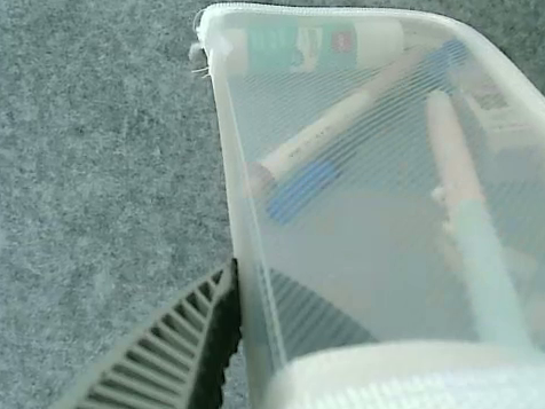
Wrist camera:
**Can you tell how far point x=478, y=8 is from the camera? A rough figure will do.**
9 inches

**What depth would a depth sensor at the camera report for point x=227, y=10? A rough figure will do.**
9 inches

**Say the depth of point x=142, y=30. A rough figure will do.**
9 inches

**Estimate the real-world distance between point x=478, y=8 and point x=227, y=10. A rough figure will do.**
4 inches

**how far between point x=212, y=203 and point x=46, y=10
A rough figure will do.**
4 inches

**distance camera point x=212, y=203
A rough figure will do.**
10 inches

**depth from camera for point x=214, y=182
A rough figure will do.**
9 inches

